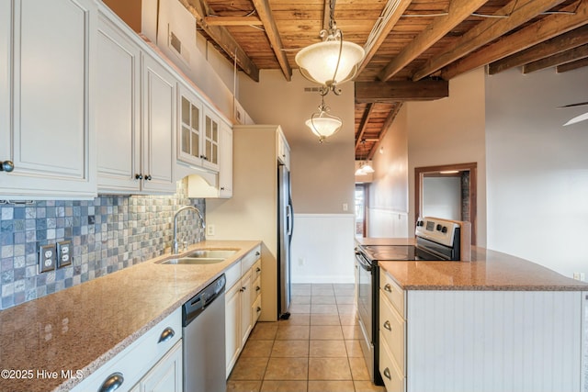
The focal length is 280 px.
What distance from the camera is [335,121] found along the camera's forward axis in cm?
303

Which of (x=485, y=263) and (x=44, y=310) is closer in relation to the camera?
(x=44, y=310)

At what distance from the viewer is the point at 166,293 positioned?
50.9 inches

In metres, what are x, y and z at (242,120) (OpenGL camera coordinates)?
(-0.67, 0.98, -3.63)

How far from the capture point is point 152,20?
1.57 meters

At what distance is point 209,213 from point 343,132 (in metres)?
2.46

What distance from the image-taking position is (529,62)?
148 inches

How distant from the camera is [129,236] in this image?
1.77 metres

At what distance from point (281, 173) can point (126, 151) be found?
5.92 ft

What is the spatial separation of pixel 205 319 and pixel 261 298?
1597 millimetres

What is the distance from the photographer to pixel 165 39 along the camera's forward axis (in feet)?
5.80

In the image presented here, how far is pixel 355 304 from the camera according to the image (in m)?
3.44

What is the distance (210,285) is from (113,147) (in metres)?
0.85

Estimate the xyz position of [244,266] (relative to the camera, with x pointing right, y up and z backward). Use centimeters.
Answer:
(-41, -60, -235)

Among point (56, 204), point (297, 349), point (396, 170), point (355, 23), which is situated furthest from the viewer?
point (396, 170)

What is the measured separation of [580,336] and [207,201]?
2.90 metres

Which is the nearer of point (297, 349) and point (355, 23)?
point (297, 349)

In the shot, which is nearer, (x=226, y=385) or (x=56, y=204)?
(x=56, y=204)

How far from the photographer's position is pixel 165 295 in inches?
49.9

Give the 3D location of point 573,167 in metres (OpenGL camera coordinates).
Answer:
(3.86, 0.39, -3.86)

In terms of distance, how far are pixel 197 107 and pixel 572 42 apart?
4.09 meters

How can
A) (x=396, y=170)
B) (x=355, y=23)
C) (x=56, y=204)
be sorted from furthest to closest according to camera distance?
1. (x=396, y=170)
2. (x=355, y=23)
3. (x=56, y=204)

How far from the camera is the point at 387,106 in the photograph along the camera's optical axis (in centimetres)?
591
